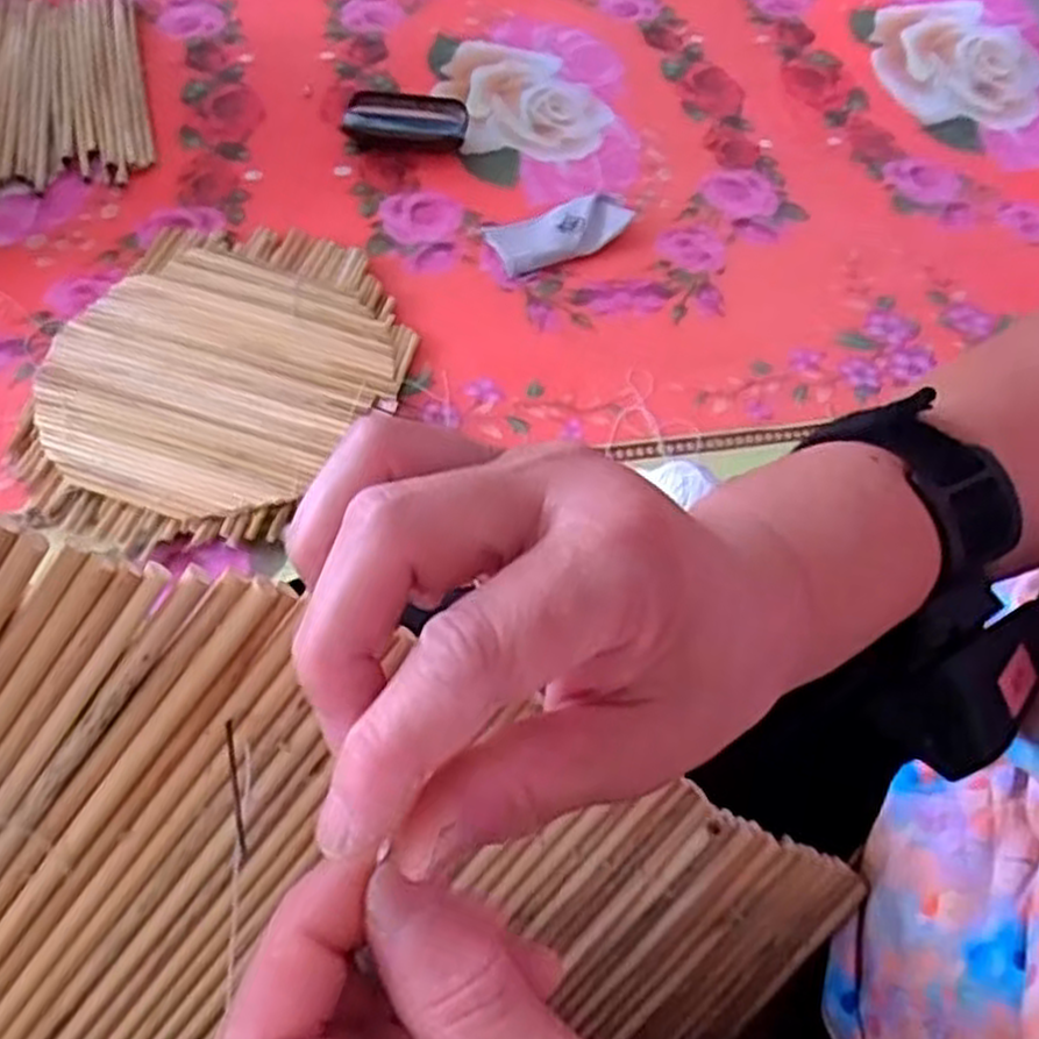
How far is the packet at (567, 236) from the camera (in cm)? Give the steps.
Edges: (495, 258), (633, 211)
Physical span ≈ 17.5 cm
Span in the image = sqrt((633 - 495)^2 + (258 - 211)^2) = 146 px
Focal length ≈ 910 px
Depth = focal length * physical span / span in the image = 910 * 17.5 / 146 = 109.1 cm
